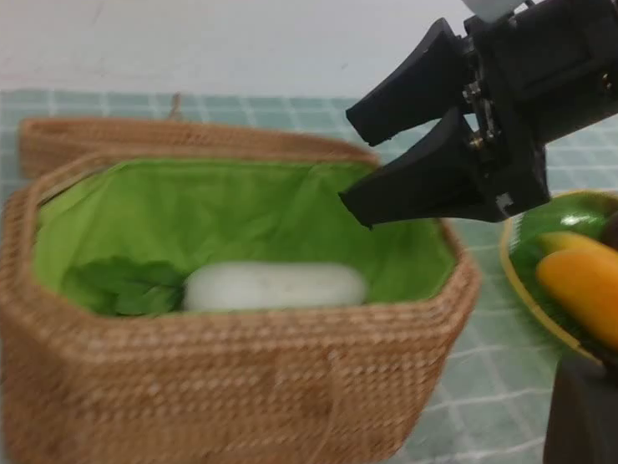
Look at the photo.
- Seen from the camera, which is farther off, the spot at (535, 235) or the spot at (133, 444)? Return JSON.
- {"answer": "spot at (535, 235)"}
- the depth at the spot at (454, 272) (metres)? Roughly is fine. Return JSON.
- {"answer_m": 0.44}
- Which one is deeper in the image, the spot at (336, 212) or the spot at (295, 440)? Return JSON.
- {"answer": "spot at (336, 212)"}
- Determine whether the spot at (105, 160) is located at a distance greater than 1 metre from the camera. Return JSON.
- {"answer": false}
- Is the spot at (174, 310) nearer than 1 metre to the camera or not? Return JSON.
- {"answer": true}
